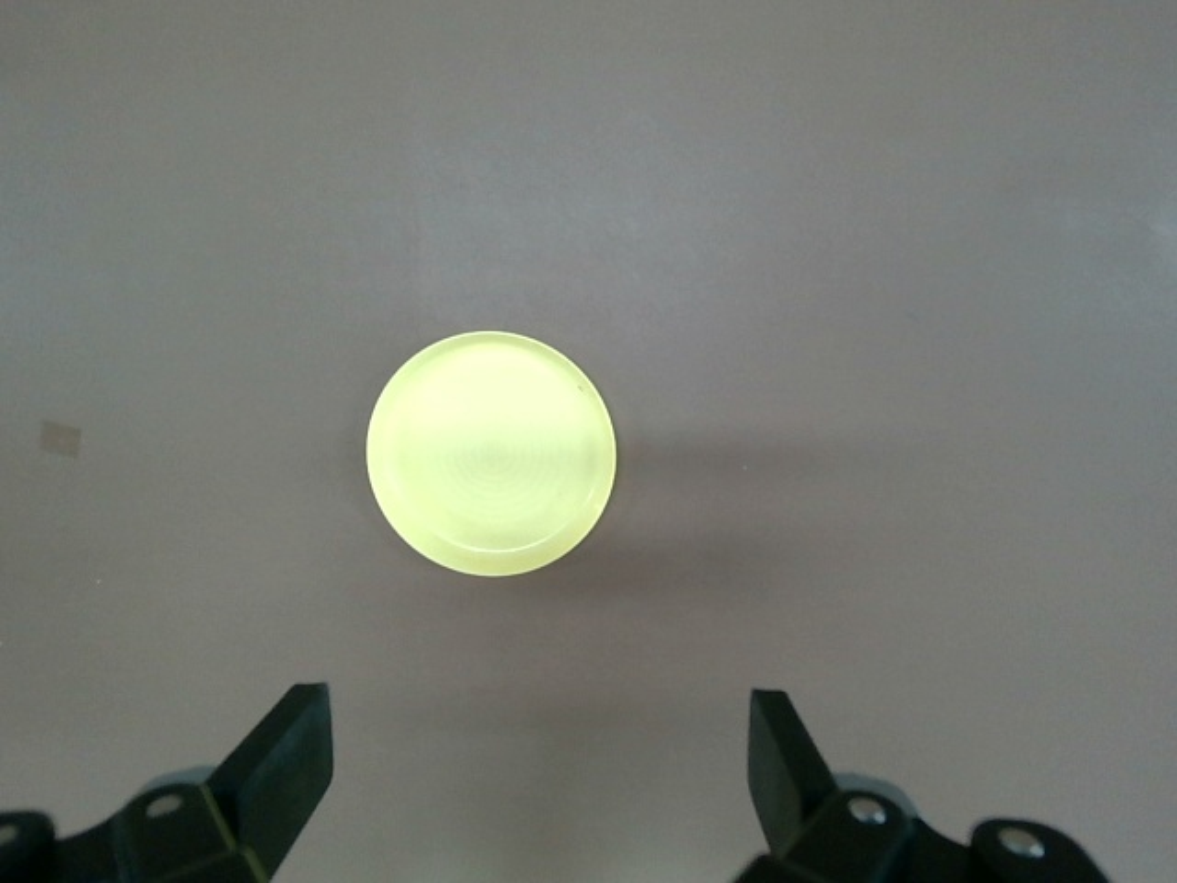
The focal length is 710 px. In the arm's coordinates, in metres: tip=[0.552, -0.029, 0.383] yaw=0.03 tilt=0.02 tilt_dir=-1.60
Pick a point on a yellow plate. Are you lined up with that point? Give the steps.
Yellow plate: pixel (491, 449)
Spot straight below the gripper: (574, 454)
Gap right in the picture ~ -0.063 m
Gap up in the picture ~ 0.004 m
Picture right, in the arm's axes = (cos(yaw), sin(yaw)) = (cos(0.03), sin(0.03)) = (1.000, 0.030)
Picture up, in the arm's axes = (-sin(yaw), cos(yaw)) = (-0.030, 1.000)
Move = gap right * picture right + gap up * picture up = -0.063 * (1.000, 0.030) + 0.004 * (-0.030, 1.000) = (-0.063, 0.002) m
Target = tip + move = (0.552, -0.029) + (-0.063, 0.002) = (0.489, -0.027) m
Length of the move = sqrt((-0.063)**2 + 0.002**2) = 0.063 m
Lined up (within 0.02 m)? 0.063 >= 0.02, so no
